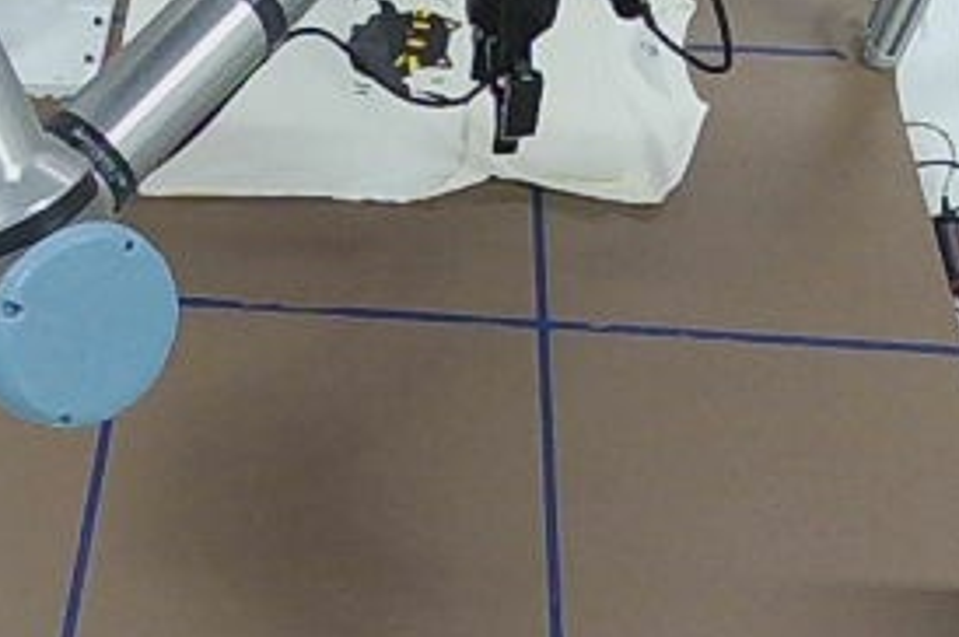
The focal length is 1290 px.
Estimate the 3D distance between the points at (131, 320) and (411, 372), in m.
0.527
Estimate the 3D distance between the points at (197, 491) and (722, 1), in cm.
86.6
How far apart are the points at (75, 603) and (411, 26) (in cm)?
76.9
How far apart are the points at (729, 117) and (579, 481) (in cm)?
50.1
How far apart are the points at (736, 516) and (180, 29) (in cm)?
63.1
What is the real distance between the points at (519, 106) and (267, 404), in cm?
35.3
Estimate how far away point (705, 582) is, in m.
1.085
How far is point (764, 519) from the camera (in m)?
1.118
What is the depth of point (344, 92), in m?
1.406
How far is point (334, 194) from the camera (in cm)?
132.7
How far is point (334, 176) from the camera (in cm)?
133.4
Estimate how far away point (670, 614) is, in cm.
106.7
